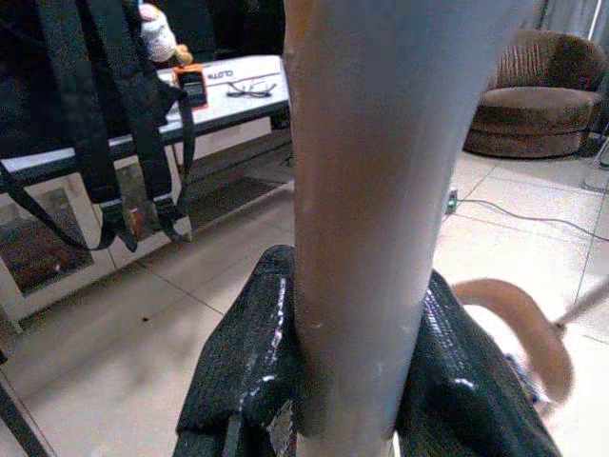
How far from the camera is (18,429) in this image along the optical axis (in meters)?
0.62

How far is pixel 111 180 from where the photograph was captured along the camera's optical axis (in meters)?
0.56

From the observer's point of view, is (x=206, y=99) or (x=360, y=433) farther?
(x=206, y=99)

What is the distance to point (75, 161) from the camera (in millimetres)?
588

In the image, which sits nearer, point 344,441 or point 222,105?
point 344,441

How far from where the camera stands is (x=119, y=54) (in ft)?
1.71

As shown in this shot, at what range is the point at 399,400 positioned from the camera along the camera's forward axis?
0.07m

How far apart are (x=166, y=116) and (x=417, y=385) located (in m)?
0.76

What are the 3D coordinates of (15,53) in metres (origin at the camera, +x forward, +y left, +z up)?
(0.504, 0.378, 0.230)

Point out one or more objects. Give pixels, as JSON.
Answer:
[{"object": "pale handle", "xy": [371, 191]}]

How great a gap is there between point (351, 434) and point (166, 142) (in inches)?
27.80

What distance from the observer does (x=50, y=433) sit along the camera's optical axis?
90.3 centimetres

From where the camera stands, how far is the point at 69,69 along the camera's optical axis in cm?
49.2

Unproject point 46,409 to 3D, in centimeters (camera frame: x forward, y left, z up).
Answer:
(95.9, 64.3, -44.3)

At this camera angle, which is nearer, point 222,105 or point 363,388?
point 363,388

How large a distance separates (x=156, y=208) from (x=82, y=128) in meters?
0.16

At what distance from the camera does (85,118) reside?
0.52m

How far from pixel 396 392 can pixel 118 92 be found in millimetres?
604
